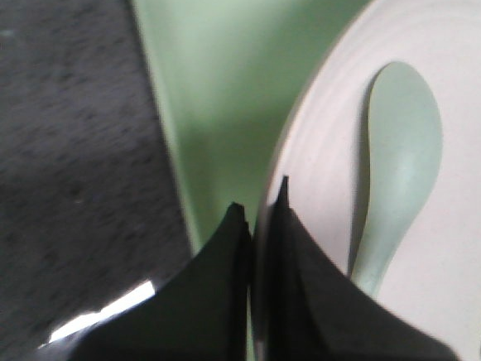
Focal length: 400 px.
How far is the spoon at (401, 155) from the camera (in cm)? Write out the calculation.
Physical span ≈ 8.5 cm
Edge pixels: (390, 259), (412, 67)
Apparent span = √((412 − 390)² + (259 − 67)²) = 193 px
Distance = focal length × physical span / apparent span = 400 × 8.5 / 193 = 17.6 cm
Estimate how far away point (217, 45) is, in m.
0.196
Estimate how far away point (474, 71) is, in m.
0.195
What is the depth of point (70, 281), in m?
0.159
